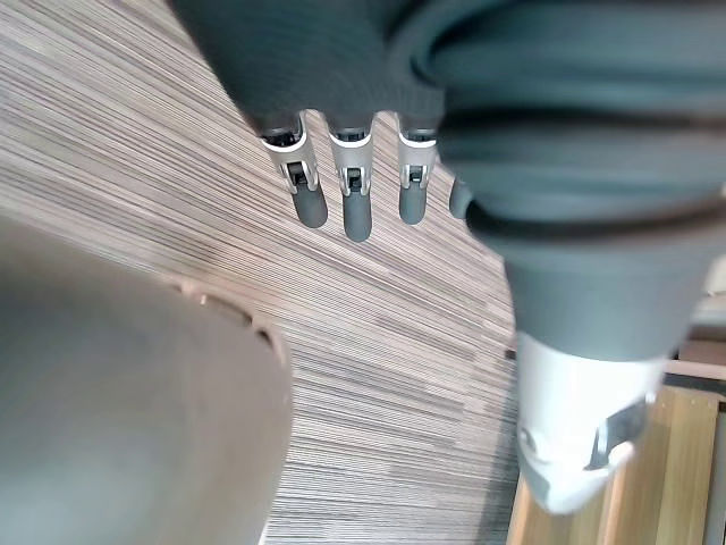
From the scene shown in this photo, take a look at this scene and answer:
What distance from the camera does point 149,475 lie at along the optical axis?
0.130m

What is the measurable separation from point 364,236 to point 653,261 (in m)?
0.137

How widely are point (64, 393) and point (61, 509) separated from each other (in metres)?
0.038

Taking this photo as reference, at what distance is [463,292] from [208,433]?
0.718 metres

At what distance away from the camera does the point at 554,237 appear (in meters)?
0.056

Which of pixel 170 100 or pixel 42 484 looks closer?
pixel 42 484

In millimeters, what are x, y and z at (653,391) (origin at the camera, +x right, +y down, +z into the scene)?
(52, 20, 63)

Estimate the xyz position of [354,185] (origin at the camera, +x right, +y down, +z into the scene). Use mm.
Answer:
(-8, -42, 150)

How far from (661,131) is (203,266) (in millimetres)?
547

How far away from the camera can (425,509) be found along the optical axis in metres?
0.729

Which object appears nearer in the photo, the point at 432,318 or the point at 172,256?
the point at 172,256

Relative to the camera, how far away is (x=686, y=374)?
56.3cm

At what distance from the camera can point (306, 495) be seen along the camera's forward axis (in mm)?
590

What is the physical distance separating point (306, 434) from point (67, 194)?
488 mm

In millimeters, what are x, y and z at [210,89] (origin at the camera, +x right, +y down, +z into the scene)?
(-246, -292, 518)

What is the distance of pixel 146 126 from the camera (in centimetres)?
47.4

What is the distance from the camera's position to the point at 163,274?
0.480 metres

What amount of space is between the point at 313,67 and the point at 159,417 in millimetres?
138

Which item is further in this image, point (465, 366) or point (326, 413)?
point (465, 366)

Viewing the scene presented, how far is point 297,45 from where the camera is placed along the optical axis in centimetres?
6.2

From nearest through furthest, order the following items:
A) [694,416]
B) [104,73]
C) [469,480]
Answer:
[104,73] → [694,416] → [469,480]

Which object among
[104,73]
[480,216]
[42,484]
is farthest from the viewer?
[104,73]

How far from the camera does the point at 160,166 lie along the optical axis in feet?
1.579
